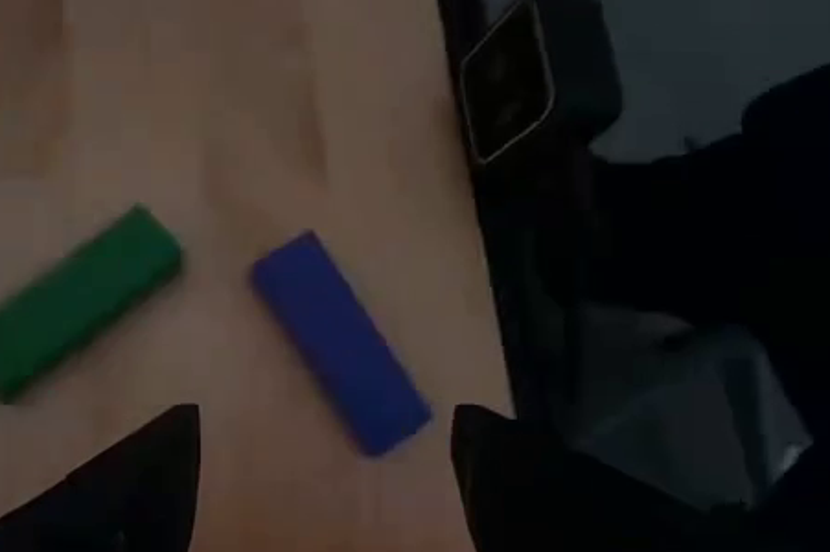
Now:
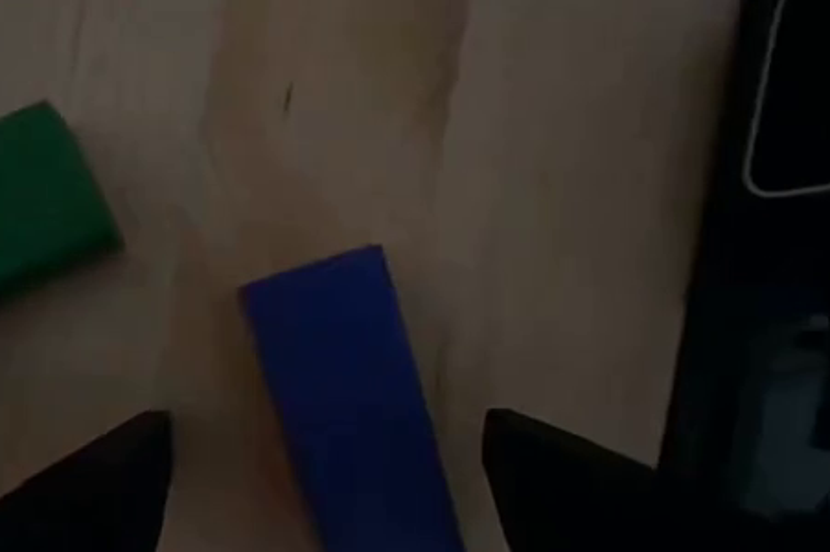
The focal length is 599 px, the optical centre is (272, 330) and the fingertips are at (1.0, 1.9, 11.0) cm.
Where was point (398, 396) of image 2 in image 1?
[340, 297]
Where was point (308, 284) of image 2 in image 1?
[279, 253]
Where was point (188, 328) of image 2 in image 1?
[223, 300]
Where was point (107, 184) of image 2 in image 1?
[174, 234]
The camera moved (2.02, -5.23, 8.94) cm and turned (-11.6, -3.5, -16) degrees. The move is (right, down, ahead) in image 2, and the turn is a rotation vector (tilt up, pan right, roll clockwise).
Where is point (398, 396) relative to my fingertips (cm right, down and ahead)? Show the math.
Same point in image 1: (340, 297)
Lens distortion: small
With the camera's turn undone = (340, 297) rotated by (11.6, 3.5, 16) degrees = (404, 199)
Shift in y = 199 − 396 = -197 px
Pixels from centre = 199 − 330 = -131 px
Depth = (focal length × move down − pixels from centre × move ahead) / shift = (599 × (-5.23) − (-131) × 8.94) / (-197) = (-3132.77 − (-1171.14)) / (-197) = -1961.63 / (-197) = 10.0 cm
Right of the camera = (x − centre x) × depth / focal length = (398 − 272) × 10.0 / 599 = 2.1 cm
Down from the camera = (y − centre y) × depth / focal length = (396 − 330) × 10.0 / 599 = 1.1 cm
From the fingertips = (right, down, depth) − fingertips = (2.1, 1.1, 10.0) − (1.0, 1.9, 11.0) = (1.1, -0.8, -1.0) cm
Would the fingertips close on that exact spot? maybe
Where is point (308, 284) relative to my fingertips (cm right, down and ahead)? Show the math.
Same point in image 1: (279, 253)
Lens distortion: small
With the camera's turn undone = (279, 253) rotated by (11.6, 3.5, 16) degrees = (356, 136)
Shift in y = 136 − 284 = -148 px
Pixels from centre = 136 − 330 = -194 px
Depth = (focal length × move down − pixels from centre × move ahead) / shift = (599 × (-5.23) − (-194) × 8.94) / (-148) = (-3132.77 − (-1734.36)) / (-148) = -1398.41 / (-148) = 9.4 cm
Right of the camera = (x − centre x) × depth / focal length = (308 − 272) × 9.4 / 599 = 0.6 cm
Down from the camera = (y − centre y) × depth / focal length = (284 − 330) × 9.4 / 599 = -0.7 cm
From the fingertips = (right, down, depth) − fingertips = (0.6, -0.7, 9.4) − (1.0, 1.9, 11.0) = (-0.4, -2.6, -1.6) cm
Would the fingertips close on that exact spot? no
